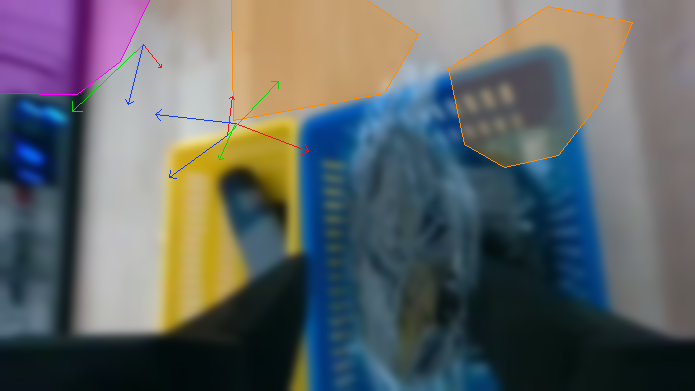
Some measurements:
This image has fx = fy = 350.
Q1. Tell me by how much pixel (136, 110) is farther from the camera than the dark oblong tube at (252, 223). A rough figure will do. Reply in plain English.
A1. Estimated 0.16m.

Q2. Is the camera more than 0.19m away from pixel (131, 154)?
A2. yes

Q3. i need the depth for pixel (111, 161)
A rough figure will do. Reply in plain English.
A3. Its depth is about 0.40m.

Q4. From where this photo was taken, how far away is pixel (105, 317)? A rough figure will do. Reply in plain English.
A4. Looks like 0.39m.

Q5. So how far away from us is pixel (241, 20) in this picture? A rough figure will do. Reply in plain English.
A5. Pixel (241, 20) sits about 0.28m away.

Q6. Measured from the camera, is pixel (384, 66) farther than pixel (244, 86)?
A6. no

